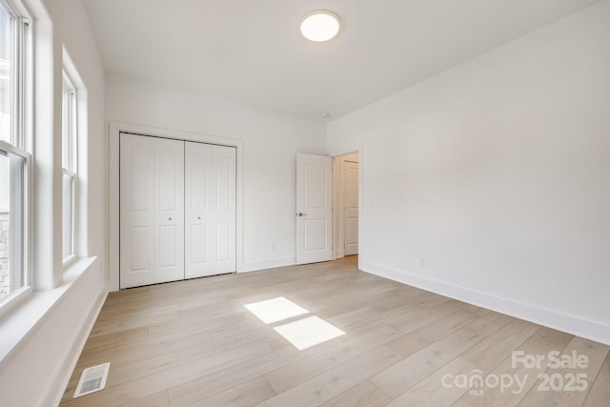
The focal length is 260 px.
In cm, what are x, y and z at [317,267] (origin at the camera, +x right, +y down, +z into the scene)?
(22, 110, 439)

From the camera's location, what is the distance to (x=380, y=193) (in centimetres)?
392

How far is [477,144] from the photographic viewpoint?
2.76 metres

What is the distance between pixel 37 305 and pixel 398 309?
2.73 m

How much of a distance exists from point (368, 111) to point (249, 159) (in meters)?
2.07

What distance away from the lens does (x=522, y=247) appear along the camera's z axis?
2443 millimetres

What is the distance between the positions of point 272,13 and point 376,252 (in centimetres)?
329

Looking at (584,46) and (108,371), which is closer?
(108,371)

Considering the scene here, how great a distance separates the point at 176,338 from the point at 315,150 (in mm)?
3708

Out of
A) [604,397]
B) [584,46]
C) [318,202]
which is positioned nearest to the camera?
[604,397]

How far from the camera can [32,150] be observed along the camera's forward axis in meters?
1.39

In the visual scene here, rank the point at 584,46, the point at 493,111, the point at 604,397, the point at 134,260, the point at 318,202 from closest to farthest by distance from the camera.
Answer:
the point at 604,397 → the point at 584,46 → the point at 493,111 → the point at 134,260 → the point at 318,202

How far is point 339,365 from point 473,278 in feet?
6.42

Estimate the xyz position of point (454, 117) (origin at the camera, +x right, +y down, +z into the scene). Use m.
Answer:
(1.73, -1.00, 2.97)

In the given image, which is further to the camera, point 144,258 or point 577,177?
point 144,258

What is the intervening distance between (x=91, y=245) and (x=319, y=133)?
3.82m

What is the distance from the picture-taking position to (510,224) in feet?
8.27

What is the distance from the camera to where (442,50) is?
2.68 meters

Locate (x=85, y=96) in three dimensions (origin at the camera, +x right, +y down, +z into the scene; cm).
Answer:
(-192, -93, 224)

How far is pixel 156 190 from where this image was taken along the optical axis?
343cm

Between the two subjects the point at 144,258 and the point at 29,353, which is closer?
the point at 29,353

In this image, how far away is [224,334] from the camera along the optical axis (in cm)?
213

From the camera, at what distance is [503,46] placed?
2561mm
